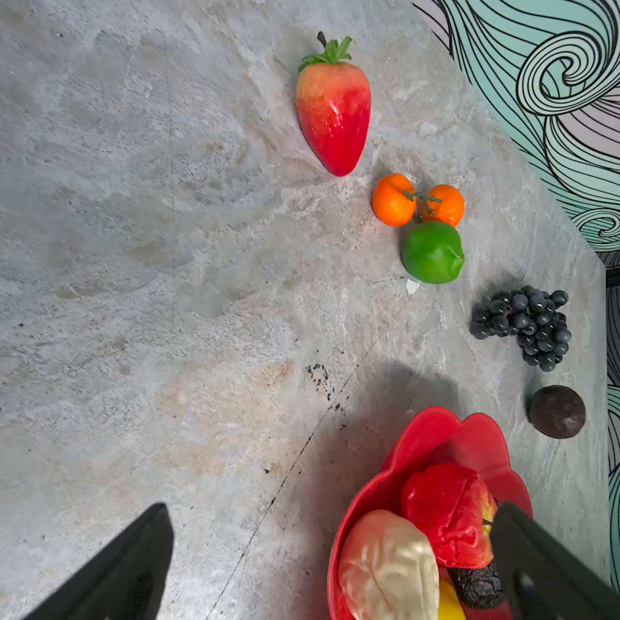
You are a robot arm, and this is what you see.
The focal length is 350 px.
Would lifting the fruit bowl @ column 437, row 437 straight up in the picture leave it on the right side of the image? yes
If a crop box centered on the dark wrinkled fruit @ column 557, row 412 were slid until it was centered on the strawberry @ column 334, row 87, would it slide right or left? left
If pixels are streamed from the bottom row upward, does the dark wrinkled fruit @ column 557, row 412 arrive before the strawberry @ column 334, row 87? yes
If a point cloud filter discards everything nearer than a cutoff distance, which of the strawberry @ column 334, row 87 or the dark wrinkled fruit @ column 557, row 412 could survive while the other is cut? the dark wrinkled fruit
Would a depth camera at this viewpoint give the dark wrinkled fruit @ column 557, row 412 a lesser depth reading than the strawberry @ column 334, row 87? no
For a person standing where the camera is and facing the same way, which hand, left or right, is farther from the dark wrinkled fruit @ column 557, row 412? left
